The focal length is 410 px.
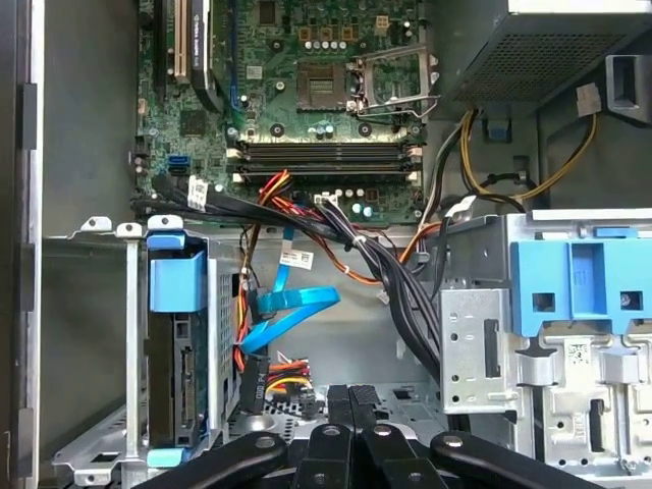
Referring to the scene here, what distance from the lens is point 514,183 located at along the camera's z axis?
355mm

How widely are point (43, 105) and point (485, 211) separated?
32.0cm

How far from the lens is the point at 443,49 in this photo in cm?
31.1

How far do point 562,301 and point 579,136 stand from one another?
6.89 inches

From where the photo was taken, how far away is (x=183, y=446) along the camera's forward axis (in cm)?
19.8

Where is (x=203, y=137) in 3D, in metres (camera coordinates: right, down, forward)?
(-0.102, -0.095, 0.342)

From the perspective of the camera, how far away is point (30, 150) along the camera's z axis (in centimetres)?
18.8

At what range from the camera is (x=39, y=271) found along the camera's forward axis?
0.612 feet

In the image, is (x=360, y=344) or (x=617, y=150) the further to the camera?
(x=360, y=344)

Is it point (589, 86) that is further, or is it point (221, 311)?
point (589, 86)

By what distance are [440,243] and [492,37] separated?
0.414 feet

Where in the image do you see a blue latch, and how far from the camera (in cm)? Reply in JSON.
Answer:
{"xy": [576, 286], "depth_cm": 19.4}

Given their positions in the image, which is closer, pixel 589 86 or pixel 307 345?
pixel 589 86

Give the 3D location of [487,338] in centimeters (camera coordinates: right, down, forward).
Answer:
(8.0, 4.4, 19.7)

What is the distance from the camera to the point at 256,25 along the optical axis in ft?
1.14

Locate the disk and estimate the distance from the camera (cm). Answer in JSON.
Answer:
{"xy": [178, 358], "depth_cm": 20.1}

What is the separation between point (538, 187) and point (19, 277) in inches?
12.79

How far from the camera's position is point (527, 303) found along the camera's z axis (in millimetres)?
188

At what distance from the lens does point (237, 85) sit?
344 millimetres
